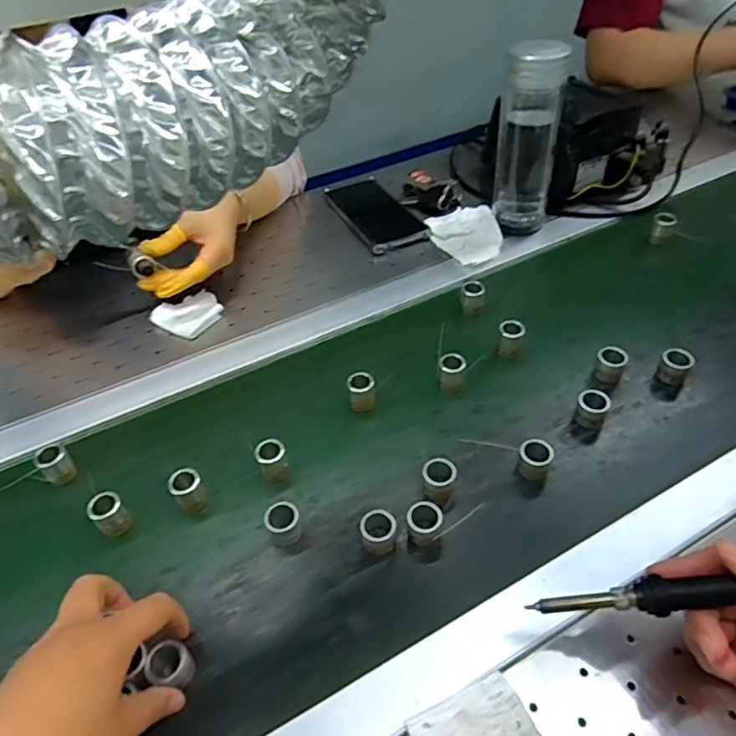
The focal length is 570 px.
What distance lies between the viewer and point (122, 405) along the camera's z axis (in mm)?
544

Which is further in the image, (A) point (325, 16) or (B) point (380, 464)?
(B) point (380, 464)

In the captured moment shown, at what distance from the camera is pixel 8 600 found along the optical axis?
0.42 meters

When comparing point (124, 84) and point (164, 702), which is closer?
point (124, 84)

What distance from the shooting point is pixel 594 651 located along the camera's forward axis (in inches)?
14.33

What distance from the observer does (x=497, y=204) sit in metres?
0.72

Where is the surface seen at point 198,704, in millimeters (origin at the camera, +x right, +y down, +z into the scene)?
(-108, 214, 361)

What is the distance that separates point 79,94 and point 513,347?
439mm

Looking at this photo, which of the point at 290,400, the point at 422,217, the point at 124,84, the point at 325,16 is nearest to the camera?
the point at 124,84

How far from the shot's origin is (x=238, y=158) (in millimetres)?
266

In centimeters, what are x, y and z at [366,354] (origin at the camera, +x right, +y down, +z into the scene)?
(-0.1, -1.4, 57.2)

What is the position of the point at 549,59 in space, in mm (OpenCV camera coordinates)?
(186, -315, 582)

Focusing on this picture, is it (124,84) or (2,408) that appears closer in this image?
(124,84)

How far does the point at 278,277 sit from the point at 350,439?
0.862 feet

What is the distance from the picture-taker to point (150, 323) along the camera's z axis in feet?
2.02

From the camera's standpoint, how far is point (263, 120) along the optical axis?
257mm

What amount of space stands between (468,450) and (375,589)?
0.461 ft

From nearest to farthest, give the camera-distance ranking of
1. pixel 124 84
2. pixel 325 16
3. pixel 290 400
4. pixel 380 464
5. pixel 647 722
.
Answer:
pixel 124 84 → pixel 325 16 → pixel 647 722 → pixel 380 464 → pixel 290 400

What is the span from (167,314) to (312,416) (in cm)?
22.2

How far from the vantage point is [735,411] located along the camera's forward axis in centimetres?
49.8

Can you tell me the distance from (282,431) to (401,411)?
0.353ft

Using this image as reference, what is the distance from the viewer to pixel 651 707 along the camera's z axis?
13.37 inches

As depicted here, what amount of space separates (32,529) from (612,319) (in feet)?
1.91
